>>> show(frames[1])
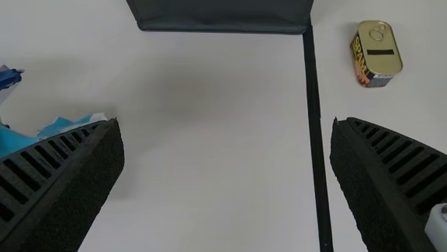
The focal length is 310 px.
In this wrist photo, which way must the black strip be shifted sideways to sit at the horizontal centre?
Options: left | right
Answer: left
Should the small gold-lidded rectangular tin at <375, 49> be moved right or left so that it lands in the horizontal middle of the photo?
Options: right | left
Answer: left
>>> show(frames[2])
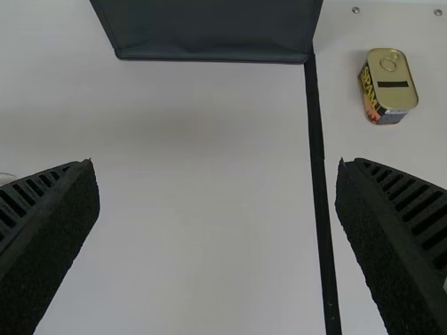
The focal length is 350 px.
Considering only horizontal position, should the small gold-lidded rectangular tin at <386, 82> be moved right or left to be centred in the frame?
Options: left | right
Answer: left
